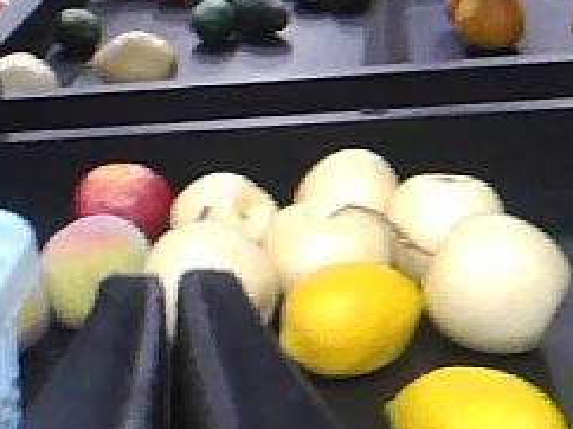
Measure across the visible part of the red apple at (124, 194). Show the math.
True size ≈ 6.8 cm
Endpoints: (80, 182), (168, 207)
Size in pixels = sqrt((168 - 80)^2 + (207 - 182)^2) = 91 px
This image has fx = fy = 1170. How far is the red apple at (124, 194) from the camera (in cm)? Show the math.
Depth = focal length * true size / size in pixels = 1170 * 6.8 / 91 = 87.4 cm
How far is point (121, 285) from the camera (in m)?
0.12
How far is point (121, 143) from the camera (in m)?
0.95
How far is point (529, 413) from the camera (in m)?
0.55
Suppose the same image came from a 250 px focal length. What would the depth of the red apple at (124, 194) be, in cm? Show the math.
Depth = focal length * true size / size in pixels = 250 * 6.8 / 91 = 18.7 cm
